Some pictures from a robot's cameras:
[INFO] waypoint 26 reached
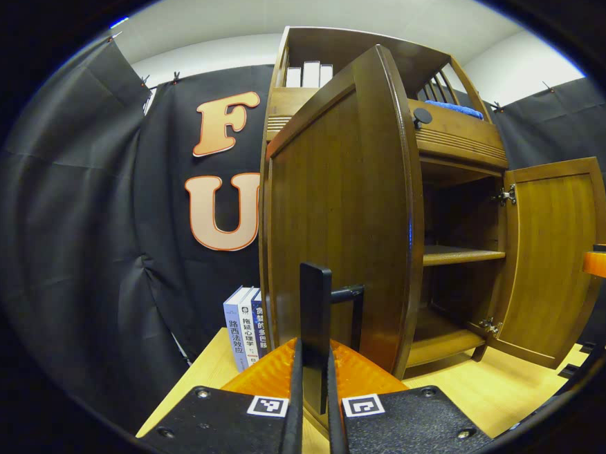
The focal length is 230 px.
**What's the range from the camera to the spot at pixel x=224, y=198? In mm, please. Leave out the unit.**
757

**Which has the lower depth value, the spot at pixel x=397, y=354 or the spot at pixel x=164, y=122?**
spot at pixel x=397, y=354

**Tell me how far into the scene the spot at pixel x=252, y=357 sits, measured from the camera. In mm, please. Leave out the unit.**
479

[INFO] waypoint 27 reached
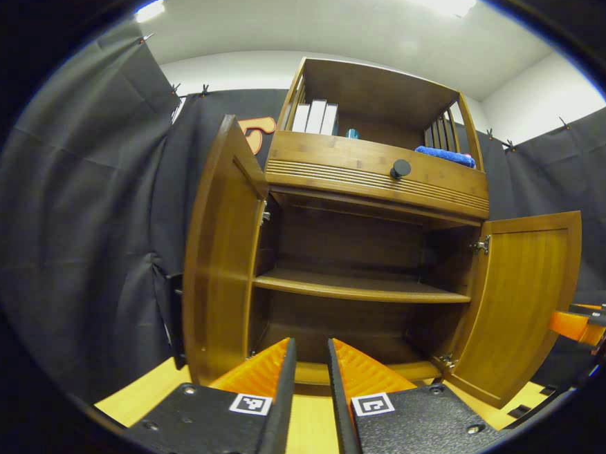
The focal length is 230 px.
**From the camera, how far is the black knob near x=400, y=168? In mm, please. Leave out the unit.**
409

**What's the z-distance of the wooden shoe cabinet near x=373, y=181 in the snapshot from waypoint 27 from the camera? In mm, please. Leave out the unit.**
440

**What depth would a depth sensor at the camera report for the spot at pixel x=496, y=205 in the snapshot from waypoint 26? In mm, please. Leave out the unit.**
399

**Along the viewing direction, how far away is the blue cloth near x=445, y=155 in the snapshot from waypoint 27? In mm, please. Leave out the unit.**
466

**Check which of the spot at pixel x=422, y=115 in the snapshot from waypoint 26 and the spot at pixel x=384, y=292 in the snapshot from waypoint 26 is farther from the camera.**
spot at pixel x=422, y=115 in the snapshot from waypoint 26

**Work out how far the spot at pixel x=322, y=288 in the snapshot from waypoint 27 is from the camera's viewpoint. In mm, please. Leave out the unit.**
432

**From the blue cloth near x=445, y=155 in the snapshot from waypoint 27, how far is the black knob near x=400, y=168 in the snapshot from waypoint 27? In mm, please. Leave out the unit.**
197

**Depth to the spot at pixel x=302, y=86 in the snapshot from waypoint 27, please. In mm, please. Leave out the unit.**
611

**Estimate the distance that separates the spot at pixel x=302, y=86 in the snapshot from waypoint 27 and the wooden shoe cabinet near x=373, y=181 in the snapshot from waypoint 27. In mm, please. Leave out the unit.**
494

